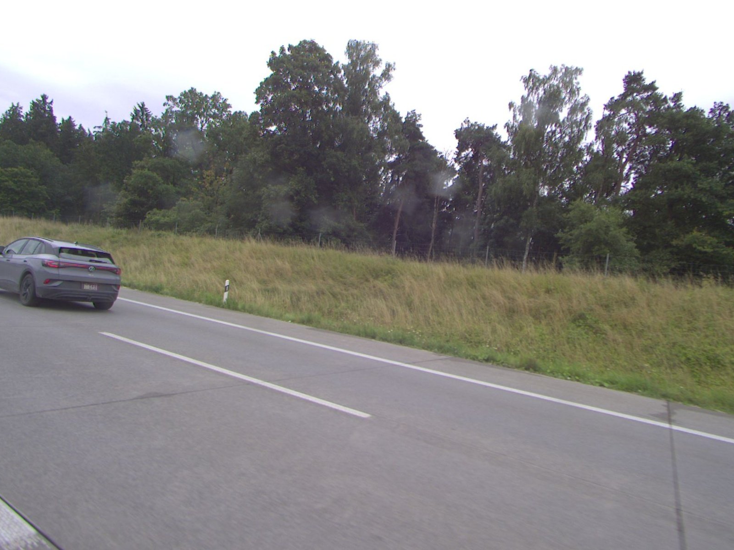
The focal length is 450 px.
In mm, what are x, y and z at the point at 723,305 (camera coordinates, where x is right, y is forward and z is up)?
(12235, 14783, -1018)

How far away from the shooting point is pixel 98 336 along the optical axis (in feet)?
27.5

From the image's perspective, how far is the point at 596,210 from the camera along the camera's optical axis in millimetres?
28281

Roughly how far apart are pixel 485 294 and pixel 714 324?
7.78 metres

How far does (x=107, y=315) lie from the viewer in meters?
11.3

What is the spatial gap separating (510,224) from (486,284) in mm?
24270

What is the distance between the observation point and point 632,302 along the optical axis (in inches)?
637

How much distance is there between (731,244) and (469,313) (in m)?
29.4

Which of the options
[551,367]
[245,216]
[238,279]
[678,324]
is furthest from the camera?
[245,216]

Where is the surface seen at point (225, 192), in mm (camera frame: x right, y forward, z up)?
(-12490, 41101, 7001)

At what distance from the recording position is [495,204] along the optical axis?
45.9 metres

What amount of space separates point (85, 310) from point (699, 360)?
17110 mm

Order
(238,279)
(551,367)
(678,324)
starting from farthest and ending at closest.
(238,279)
(678,324)
(551,367)

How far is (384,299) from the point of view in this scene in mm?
20147

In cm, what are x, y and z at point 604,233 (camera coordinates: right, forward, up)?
(1375, 2546, 228)

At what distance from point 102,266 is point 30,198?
270ft

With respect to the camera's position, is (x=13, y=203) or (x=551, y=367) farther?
(x=13, y=203)

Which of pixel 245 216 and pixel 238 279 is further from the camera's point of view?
pixel 245 216

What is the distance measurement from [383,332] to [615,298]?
356 inches

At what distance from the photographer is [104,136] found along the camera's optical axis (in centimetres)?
7233

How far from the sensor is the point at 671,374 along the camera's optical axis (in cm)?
1263

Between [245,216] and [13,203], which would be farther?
[13,203]

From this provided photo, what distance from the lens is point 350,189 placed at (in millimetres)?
44354
